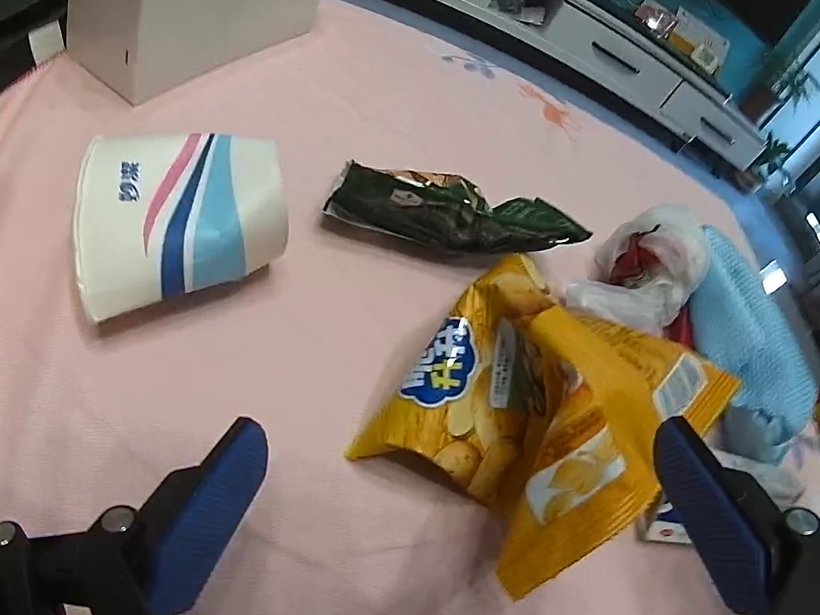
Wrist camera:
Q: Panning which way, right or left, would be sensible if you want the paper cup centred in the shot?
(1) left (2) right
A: 1
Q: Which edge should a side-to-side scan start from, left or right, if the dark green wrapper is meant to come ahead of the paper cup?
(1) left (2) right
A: 2
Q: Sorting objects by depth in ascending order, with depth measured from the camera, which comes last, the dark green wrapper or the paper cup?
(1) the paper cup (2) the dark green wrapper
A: 2
